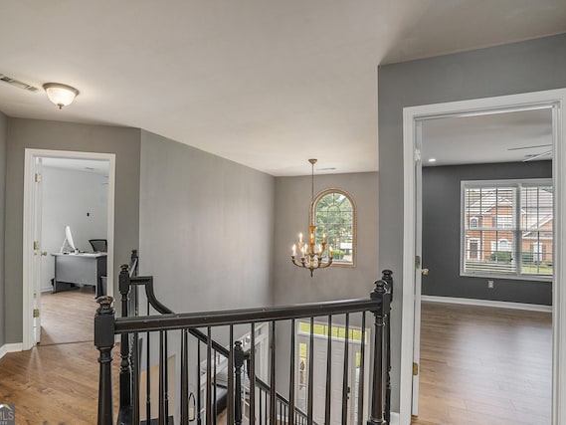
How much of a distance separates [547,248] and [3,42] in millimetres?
7463

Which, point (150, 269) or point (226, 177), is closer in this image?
point (150, 269)

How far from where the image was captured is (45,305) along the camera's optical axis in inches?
216

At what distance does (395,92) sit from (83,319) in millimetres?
4877

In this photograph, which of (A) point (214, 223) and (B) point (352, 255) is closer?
(A) point (214, 223)

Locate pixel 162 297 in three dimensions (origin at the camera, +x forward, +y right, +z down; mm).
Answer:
(4327, -1561, 1094)

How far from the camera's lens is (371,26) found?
192cm

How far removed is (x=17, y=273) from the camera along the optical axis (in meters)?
3.49

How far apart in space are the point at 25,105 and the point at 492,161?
672 cm

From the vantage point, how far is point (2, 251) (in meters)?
3.40

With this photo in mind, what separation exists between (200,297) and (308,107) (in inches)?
132

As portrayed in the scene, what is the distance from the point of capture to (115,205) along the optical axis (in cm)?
383

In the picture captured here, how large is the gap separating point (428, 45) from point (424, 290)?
5.33 m

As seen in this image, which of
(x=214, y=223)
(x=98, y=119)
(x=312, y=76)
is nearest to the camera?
(x=312, y=76)

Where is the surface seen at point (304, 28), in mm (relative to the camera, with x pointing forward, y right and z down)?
(1937, 123, -1048)

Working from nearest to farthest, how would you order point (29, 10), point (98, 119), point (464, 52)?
point (29, 10)
point (464, 52)
point (98, 119)

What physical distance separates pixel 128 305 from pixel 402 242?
213 centimetres

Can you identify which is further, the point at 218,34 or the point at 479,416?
the point at 479,416

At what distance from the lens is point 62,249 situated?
6.85 m

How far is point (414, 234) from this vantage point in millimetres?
2255

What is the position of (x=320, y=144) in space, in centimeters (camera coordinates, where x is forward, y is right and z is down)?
(480, 53, -95)

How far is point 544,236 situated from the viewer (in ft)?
19.4

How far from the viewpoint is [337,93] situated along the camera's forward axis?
290cm
